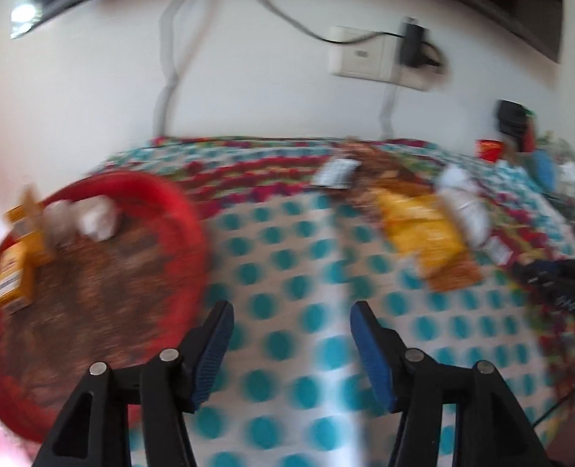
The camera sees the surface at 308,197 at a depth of 29.9 centimeters.
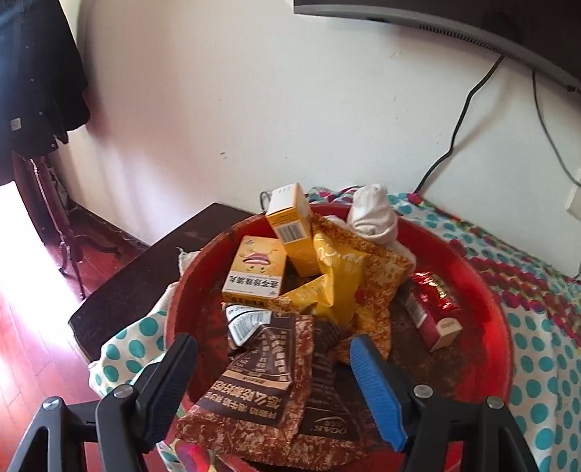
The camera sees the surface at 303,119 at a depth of 49.7 centimeters.
